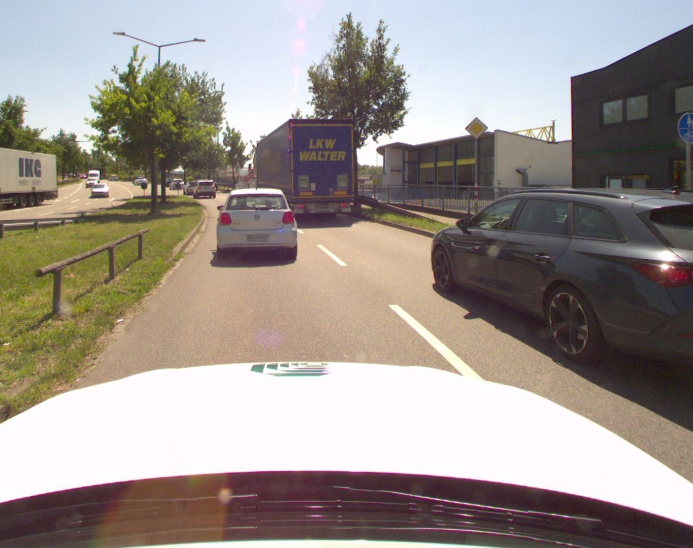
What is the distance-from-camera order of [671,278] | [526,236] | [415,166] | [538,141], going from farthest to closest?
[415,166] → [538,141] → [526,236] → [671,278]

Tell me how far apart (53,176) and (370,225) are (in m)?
30.7

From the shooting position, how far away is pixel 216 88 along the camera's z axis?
30680 millimetres

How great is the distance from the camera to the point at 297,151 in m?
17.9

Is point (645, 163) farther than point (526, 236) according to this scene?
Yes

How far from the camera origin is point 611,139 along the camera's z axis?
75.4ft

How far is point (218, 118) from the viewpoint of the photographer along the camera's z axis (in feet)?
96.7

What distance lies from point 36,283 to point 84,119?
54.0ft

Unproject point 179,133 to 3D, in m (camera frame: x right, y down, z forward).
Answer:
(-8.39, -6.82, 22.27)

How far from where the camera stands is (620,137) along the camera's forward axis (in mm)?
22562

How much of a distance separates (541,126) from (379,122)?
2193cm

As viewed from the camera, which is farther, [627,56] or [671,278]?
[627,56]

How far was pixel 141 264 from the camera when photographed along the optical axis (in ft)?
26.8

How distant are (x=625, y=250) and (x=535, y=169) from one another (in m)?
37.2

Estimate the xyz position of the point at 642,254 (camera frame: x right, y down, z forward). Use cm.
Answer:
(208, -17, 378)

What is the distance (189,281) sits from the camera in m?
7.40

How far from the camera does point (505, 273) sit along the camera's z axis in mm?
5343

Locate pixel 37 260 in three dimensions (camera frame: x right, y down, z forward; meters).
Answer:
(-6.19, -0.20, 8.94)

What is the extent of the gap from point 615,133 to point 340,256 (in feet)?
60.7

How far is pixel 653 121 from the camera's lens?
829 inches

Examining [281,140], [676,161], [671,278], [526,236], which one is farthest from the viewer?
[676,161]

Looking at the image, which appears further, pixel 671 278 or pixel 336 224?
pixel 336 224

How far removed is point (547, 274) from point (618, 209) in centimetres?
85
